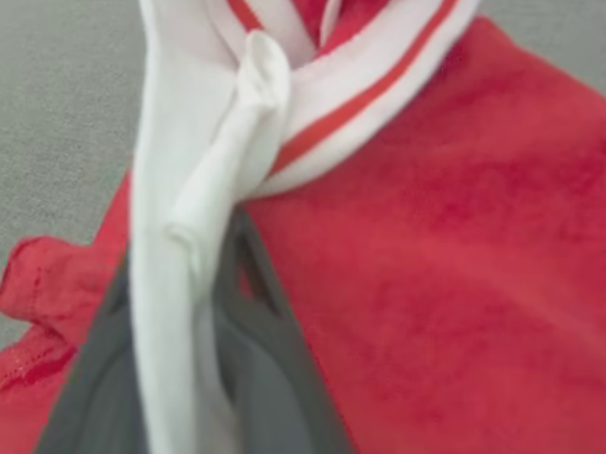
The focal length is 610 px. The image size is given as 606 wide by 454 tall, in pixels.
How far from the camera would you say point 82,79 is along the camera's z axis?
12.90 inches

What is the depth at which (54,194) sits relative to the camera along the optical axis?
268 mm

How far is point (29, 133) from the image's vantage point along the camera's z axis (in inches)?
12.03

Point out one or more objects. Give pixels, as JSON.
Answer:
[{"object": "collar", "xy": [267, 36]}]

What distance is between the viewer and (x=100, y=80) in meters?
0.32

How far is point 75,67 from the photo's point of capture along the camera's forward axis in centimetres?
33.9

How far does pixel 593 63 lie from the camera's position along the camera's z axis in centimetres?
24.2
